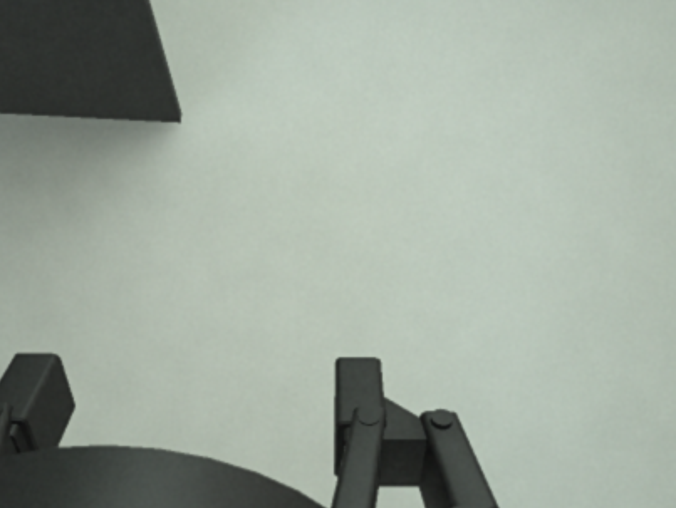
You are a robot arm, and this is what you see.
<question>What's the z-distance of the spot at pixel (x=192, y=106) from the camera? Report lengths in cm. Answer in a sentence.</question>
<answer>That's 122.8 centimetres.</answer>
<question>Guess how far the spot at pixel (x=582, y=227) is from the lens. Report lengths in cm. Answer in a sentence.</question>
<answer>I'd say 127.3 centimetres.</answer>
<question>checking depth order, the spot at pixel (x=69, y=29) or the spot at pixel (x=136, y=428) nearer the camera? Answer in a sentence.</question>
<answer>The spot at pixel (x=69, y=29) is the nearer one.</answer>
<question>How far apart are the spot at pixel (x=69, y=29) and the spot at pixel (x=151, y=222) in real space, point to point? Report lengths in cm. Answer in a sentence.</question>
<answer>I get 36.4 centimetres.</answer>
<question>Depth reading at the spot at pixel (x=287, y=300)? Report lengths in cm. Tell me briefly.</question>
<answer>Looks like 117.3 centimetres.</answer>
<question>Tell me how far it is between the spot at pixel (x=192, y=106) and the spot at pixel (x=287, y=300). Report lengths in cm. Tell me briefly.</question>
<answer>Somewhere around 40.6 centimetres.</answer>
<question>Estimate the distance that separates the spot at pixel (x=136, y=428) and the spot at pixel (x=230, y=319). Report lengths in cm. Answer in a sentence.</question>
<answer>My estimate is 24.8 centimetres.</answer>
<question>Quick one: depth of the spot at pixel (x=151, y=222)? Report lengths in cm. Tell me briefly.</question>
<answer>117.4 centimetres or so.</answer>
